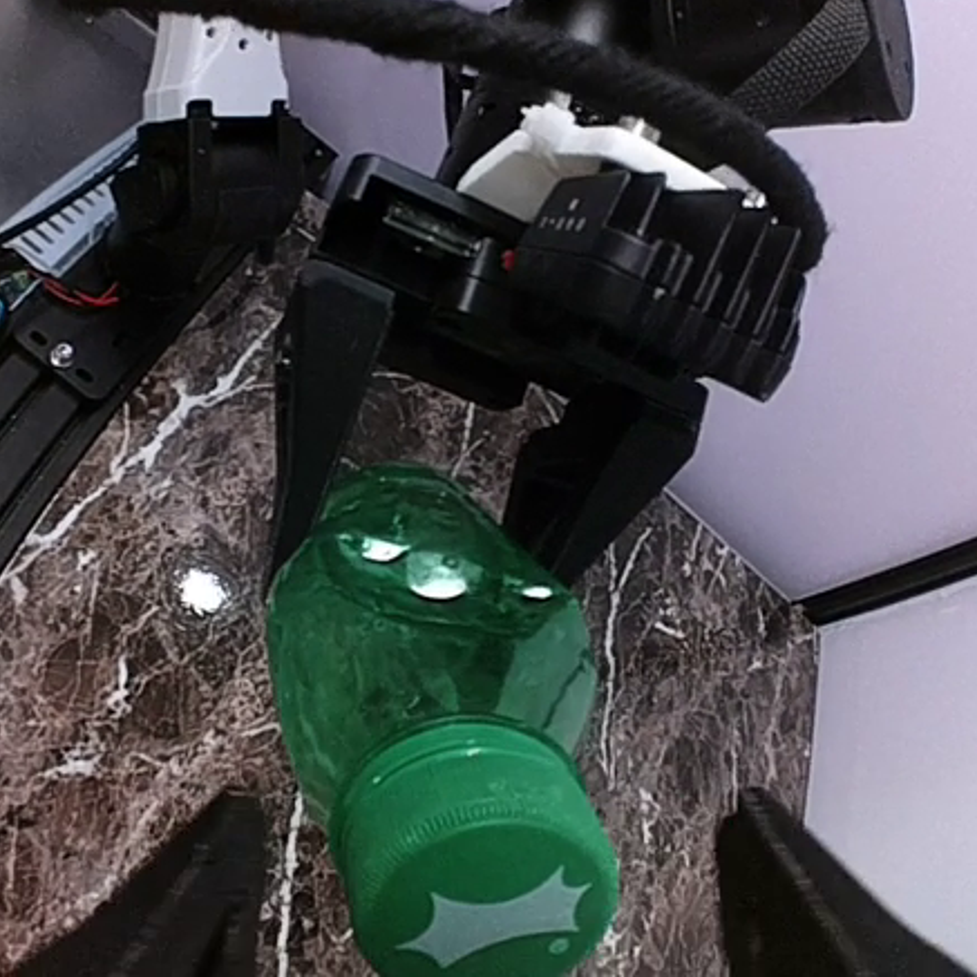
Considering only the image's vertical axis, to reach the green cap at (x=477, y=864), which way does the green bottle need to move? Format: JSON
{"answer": "down"}
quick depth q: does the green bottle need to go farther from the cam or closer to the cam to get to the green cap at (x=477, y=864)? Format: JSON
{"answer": "closer"}
